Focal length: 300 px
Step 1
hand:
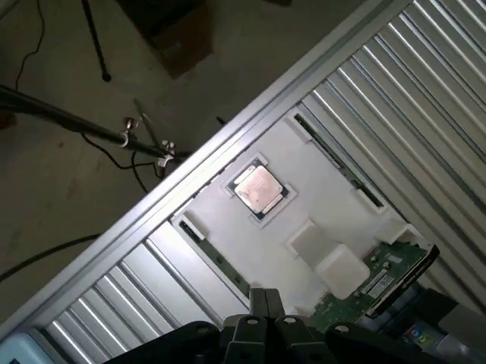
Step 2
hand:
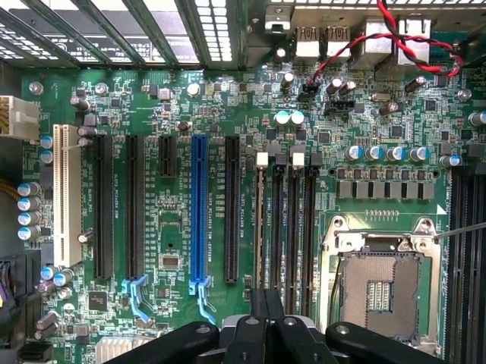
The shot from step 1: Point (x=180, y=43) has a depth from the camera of 101 cm.
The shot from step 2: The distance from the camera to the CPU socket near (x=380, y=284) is 19 cm.
